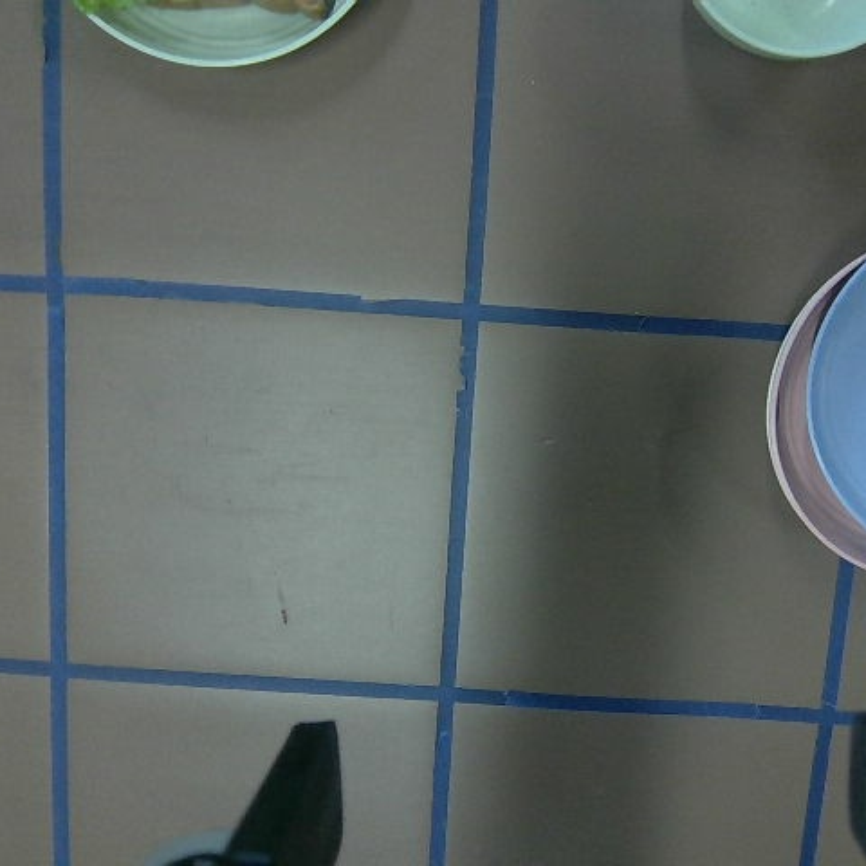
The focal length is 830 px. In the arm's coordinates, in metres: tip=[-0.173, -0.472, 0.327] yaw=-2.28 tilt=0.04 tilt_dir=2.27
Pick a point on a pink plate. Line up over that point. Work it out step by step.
Pink plate: pixel (810, 495)
Going straight down, the gripper lands at: (549, 449)
Offset right in the image ≈ 0.150 m
Offset up in the image ≈ -0.026 m
Image right, in the arm's axes = (cos(yaw), sin(yaw)) = (cos(-2.28), sin(-2.28)) = (-0.651, -0.759)
Image up, in the arm's axes = (-sin(yaw), cos(yaw)) = (0.759, -0.651)
Move = offset right × image right + offset up × image up = 0.150 × (-0.651, -0.759) + (-0.026) × (0.759, -0.651) = (-0.117, -0.097) m
Goal = tip + move = (-0.173, -0.472) + (-0.117, -0.097) = (-0.290, -0.569) m
Length of the move = √((-0.117)² + (-0.097)²) = 0.152 m
Lined up to begin with (within 0.02 m)? 0.152 ≥ 0.02, so no
